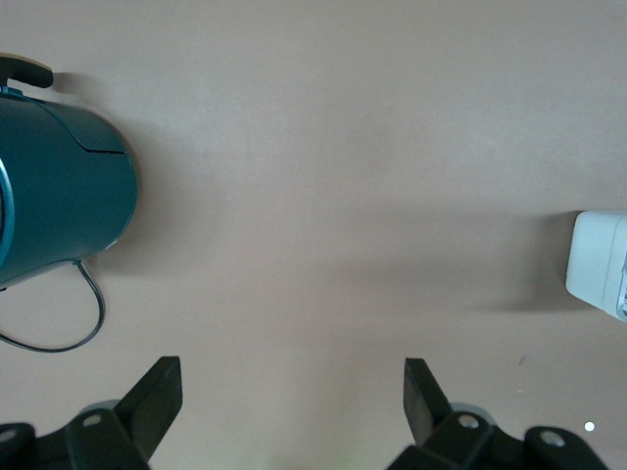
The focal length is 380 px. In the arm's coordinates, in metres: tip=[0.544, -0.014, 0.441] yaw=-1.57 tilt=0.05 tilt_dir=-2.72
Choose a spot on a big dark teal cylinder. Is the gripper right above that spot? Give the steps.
Big dark teal cylinder: at (69, 181)
Going straight down, the gripper lands at: (304, 240)
Offset right in the picture ~ -0.257 m
Offset up in the picture ~ 0.096 m
Picture right, in the arm's axes = (cos(yaw), sin(yaw)) = (cos(-1.57), sin(-1.57)) = (0.001, -1.000)
Picture up, in the arm's axes = (-sin(yaw), cos(yaw)) = (1.000, 0.001)
Move = offset right * picture right + offset up * picture up = -0.257 * (0.001, -1.000) + 0.096 * (1.000, 0.001) = (0.096, 0.257) m
New position = tip + move = (0.544, -0.014) + (0.096, 0.257) = (0.640, 0.243) m
Distance to move = sqrt(0.096**2 + 0.257**2) = 0.274 m
Lined up (within 0.02 m)? 0.274 >= 0.02, so no
